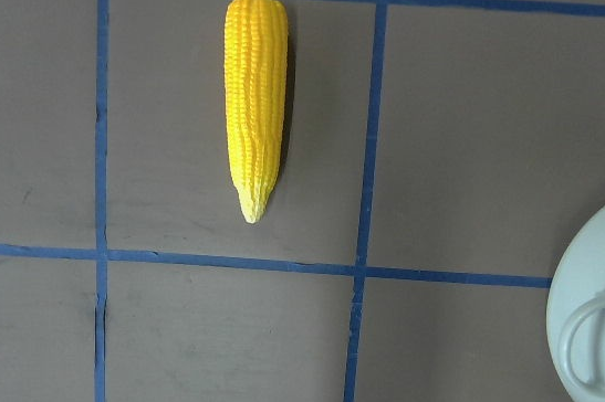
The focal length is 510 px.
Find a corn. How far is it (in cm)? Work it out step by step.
Pixel: (257, 19)
Edge pixels: (226, 108), (283, 108)
Size in the image = 283 - 226 = 57 px
True size ≈ 4.8 cm
Distance = focal length · true size / size in the image = 510 · 4.8 / 57 = 42.9 cm
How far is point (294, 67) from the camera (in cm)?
45.2
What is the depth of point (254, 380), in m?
0.495
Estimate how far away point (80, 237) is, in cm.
48.1
